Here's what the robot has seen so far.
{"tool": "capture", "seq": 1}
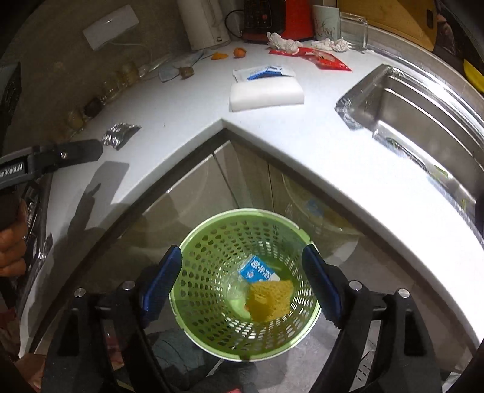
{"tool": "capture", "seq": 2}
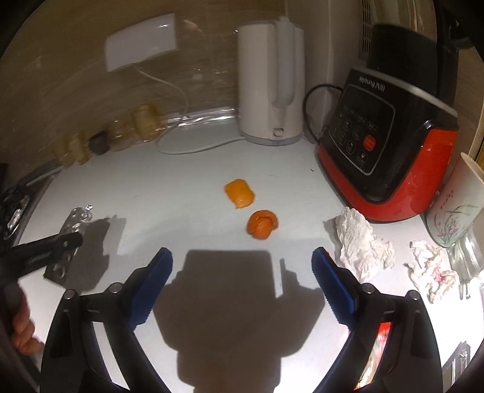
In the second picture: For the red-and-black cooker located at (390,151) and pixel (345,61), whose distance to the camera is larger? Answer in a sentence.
Pixel (345,61) is the more distant one.

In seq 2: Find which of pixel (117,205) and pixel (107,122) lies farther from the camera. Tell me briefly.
pixel (107,122)

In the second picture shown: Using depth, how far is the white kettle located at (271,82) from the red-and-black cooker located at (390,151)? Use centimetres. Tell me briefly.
roughly 22.6 centimeters

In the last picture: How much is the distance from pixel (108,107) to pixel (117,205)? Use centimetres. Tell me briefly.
34.6 centimeters

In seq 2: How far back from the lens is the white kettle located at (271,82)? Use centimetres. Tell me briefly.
27.7 centimeters, roughly.

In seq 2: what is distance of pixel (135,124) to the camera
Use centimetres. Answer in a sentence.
That's 40.5 centimeters.

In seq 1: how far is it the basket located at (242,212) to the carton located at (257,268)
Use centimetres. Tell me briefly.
~21.7 centimeters

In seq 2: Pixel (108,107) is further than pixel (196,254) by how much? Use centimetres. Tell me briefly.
Roughly 18.0 centimeters.

